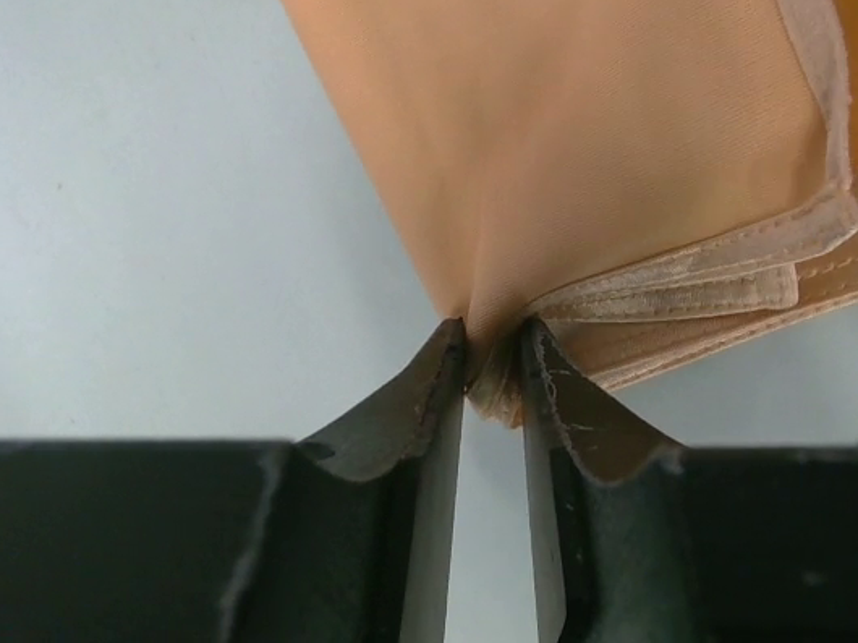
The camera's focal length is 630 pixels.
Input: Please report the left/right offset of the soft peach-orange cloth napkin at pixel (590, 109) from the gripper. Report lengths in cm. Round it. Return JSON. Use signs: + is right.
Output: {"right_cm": 2}
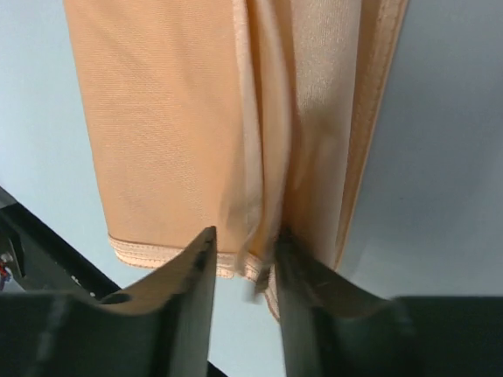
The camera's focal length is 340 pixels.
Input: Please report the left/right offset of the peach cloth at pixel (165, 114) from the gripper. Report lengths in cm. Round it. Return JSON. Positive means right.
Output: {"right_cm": -4}
